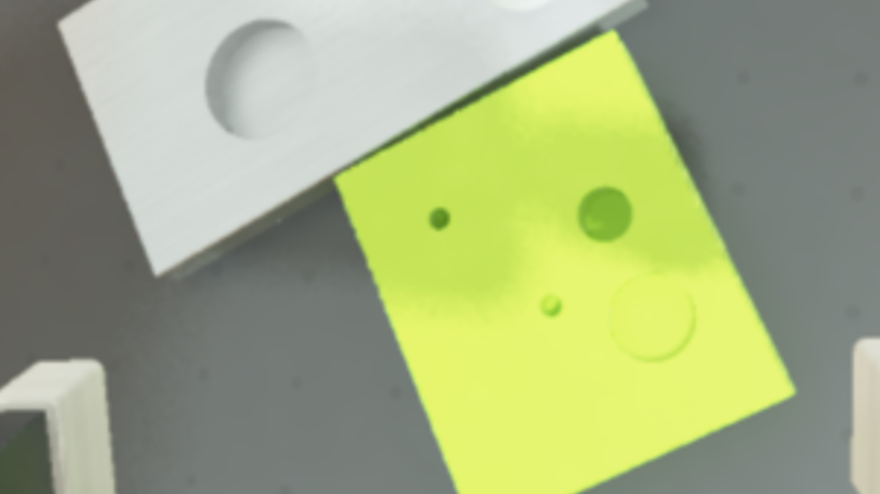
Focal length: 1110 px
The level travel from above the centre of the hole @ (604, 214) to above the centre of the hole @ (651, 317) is 28 millimeters.
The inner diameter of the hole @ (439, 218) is 6 millimeters.
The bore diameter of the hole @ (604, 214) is 14 millimeters.
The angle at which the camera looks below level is 69°.
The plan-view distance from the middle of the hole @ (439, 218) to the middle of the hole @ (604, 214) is 44 millimeters.
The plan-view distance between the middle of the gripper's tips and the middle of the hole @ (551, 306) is 30 millimeters.
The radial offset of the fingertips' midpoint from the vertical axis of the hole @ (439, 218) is 67 millimeters.
